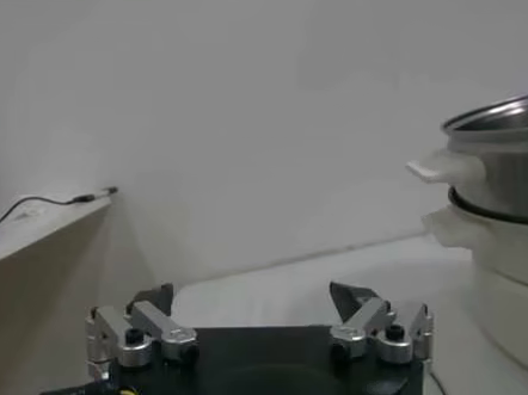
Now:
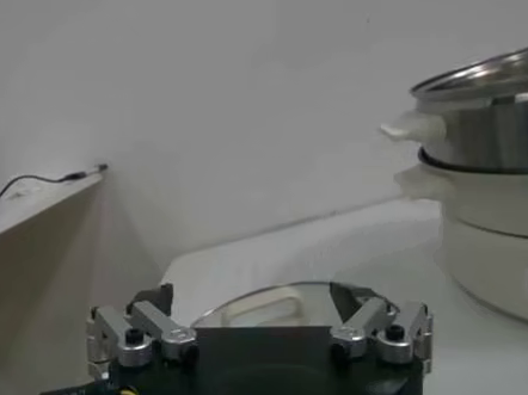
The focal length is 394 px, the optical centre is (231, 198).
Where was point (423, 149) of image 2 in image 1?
[454, 190]
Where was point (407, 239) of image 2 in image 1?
[431, 281]
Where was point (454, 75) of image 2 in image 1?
[489, 111]
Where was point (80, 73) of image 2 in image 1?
[95, 94]
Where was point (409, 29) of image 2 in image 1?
[433, 61]
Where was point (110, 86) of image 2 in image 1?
[124, 108]
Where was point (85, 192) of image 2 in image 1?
[93, 216]
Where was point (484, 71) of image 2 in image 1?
[522, 107]
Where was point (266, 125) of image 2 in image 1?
[283, 154]
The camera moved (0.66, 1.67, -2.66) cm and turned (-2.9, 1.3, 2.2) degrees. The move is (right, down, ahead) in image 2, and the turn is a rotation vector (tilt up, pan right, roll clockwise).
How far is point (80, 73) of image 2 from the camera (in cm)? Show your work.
Match in image 1: (95, 94)
Lens distortion: small
With the camera's turn undone = (95, 94) rotated by (2.9, -1.3, -2.2) degrees = (78, 77)
Shift in y = 77 − 73 = 4 px, too small to triangulate
Depth by eye ≈ 74.1 cm
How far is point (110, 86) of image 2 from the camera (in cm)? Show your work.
Match in image 1: (124, 108)
Lens distortion: small
With the camera's turn undone = (124, 108) rotated by (2.9, -1.3, -2.2) degrees = (109, 91)
Shift in y = 91 − 86 = 5 px, too small to triangulate
Depth by eye ≈ 74.2 cm
